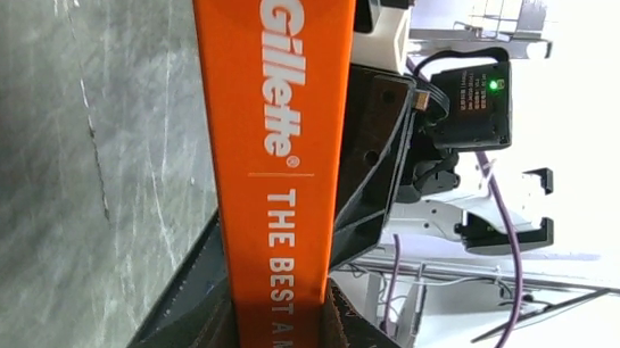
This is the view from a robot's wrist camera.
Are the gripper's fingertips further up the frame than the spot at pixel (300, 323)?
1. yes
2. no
1.
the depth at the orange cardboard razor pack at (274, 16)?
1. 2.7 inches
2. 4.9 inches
1.
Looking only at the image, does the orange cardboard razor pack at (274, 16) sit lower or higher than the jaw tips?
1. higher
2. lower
1.
